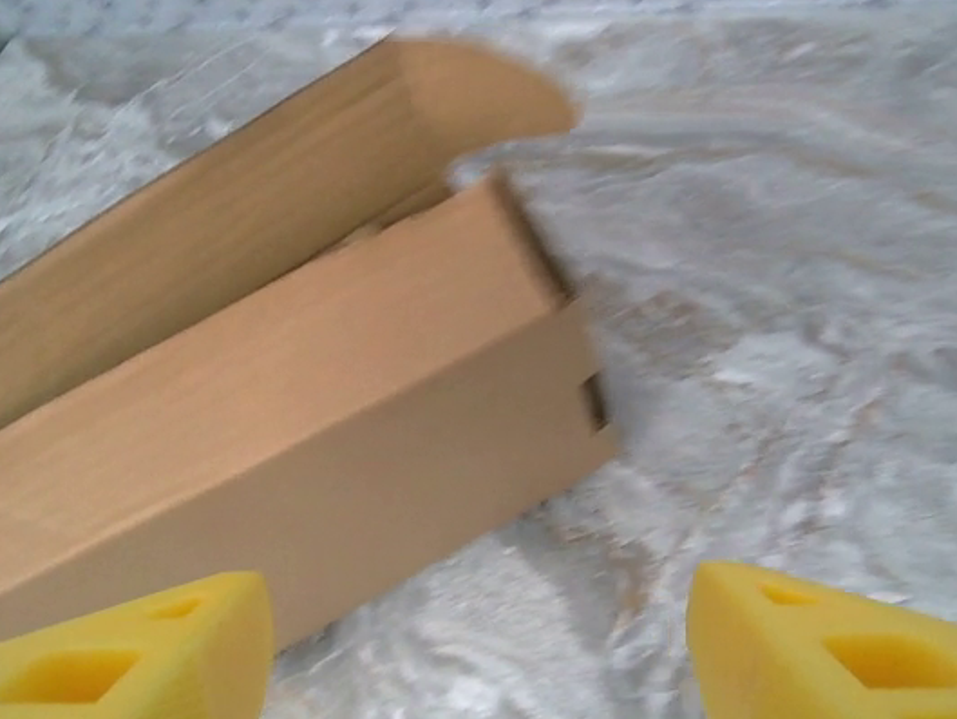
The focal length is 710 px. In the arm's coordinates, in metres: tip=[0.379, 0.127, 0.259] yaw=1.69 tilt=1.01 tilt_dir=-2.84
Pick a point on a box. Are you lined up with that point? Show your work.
Box: pixel (252, 422)
Where the gripper would land, going straight down: (646, 704)
Gap right in the image ≈ -0.091 m
Gap up in the image ≈ 0.069 m
Image right, in the arm's axes = (cos(yaw), sin(yaw)) = (cos(1.69), sin(1.69)) = (-0.119, 0.993)
Image up, in the arm's axes = (-sin(yaw), cos(yaw)) = (-0.993, -0.119)
Move = gap right · image right + gap up · image up = -0.091 · (-0.119, 0.993) + 0.069 · (-0.993, -0.119) = (-0.058, -0.099) m
Target = tip + move = (0.379, 0.127) + (-0.058, -0.099) = (0.321, 0.028) m
Length of the move = √((-0.058)² + (-0.099)²) = 0.115 m
Lined up (within 0.02 m)? 0.115 ≥ 0.02, so no
